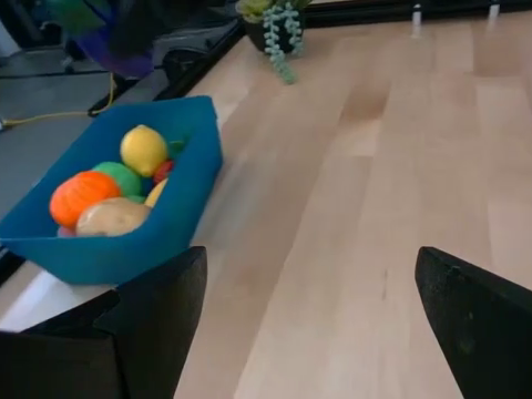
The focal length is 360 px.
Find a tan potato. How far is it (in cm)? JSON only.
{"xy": [114, 216], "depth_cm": 24.9}
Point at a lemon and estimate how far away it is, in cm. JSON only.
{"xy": [143, 149], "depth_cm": 34.1}
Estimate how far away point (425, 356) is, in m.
0.203
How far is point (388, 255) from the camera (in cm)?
25.8
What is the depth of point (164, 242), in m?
0.258
